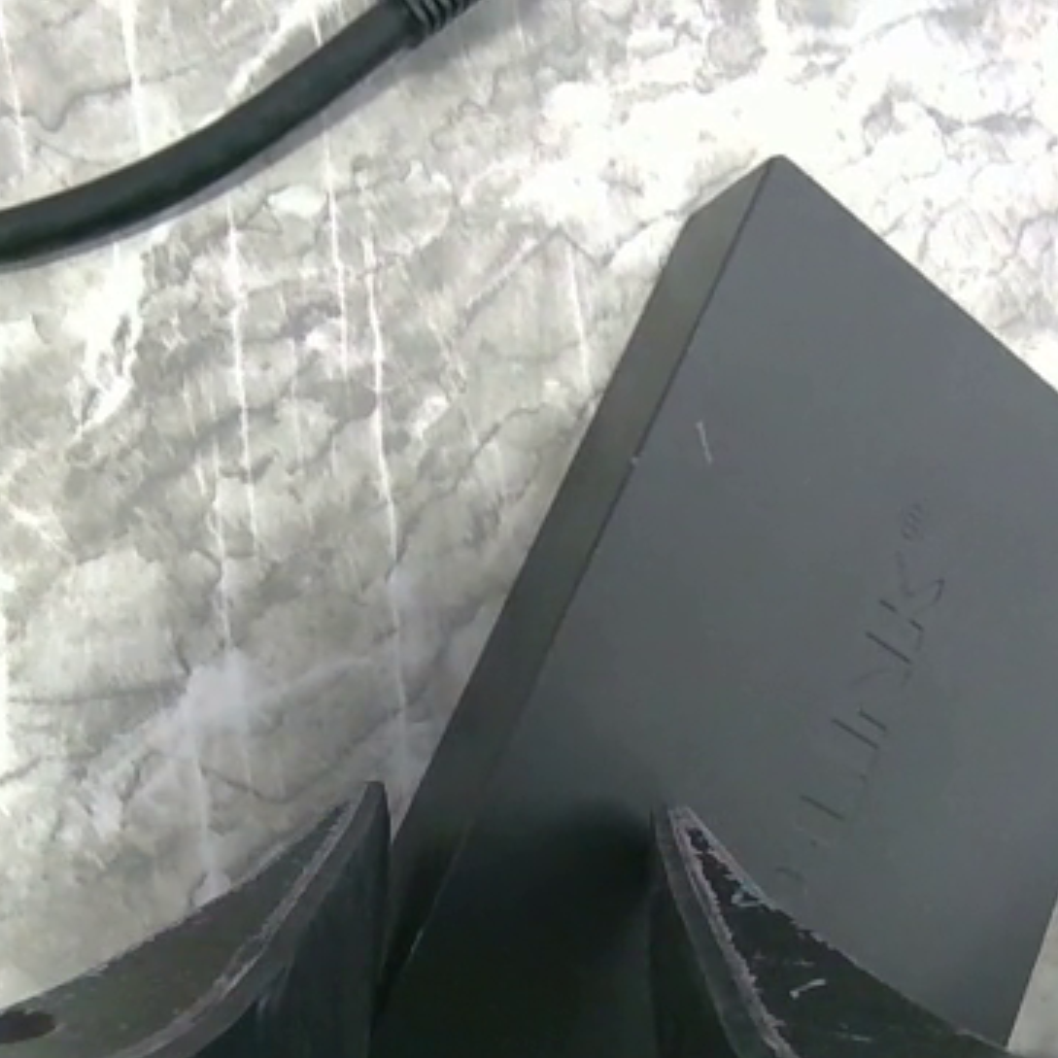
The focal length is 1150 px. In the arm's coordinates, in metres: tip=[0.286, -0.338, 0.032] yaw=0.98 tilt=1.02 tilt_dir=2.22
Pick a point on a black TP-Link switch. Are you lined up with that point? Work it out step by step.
Black TP-Link switch: at (829, 607)
Going straight down, the gripper lands at: (525, 830)
Gap right in the picture: about 0.047 m
Gap up in the picture: about 0.031 m
Picture right, in the arm's axes = (cos(yaw), sin(yaw)) = (cos(0.98), sin(0.98)) = (0.557, 0.830)
Picture up, in the arm's axes = (-sin(yaw), cos(yaw)) = (-0.830, 0.557)
Move = gap right * picture right + gap up * picture up = 0.047 * (0.557, 0.830) + 0.031 * (-0.830, 0.557) = (0.000, 0.056) m
Target = tip + move = (0.286, -0.338) + (0.000, 0.056) = (0.286, -0.282) m
Length of the move = sqrt(0.000^2 + 0.056^2) = 0.056 m
Lined up (within 0.02 m)? 0.056 >= 0.02, so no
